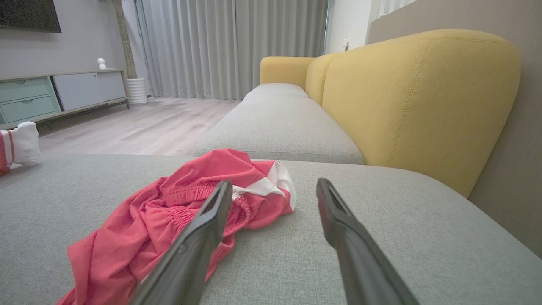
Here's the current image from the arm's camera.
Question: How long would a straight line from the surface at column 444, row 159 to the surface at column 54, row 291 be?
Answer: 0.801 meters

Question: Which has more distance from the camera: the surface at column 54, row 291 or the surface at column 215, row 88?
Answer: the surface at column 215, row 88

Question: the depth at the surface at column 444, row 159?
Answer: 0.569 meters

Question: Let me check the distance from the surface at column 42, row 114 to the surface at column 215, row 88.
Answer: 2.344 meters

